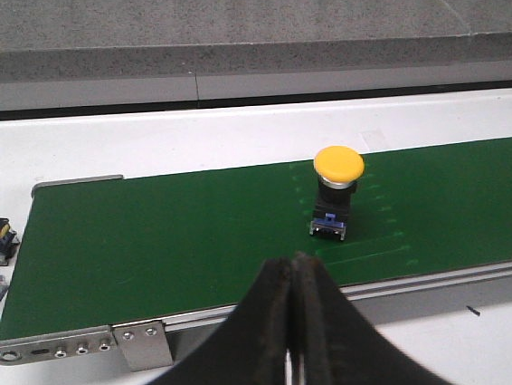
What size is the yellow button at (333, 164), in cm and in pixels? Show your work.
Actual size: about 3.9 cm
Edges: (314, 164), (364, 164)
Size in the image = 364 - 314 = 50 px
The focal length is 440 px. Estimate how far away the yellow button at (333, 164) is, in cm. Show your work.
Depth = focal length * actual size / size in the image = 440 * 3.9 / 50 = 34.3 cm
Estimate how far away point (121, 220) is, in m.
0.379
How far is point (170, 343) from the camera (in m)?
0.373
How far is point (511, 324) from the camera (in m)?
0.404
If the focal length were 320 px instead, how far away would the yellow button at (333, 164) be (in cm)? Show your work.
Depth = focal length * actual size / size in the image = 320 * 3.9 / 50 = 25.0 cm
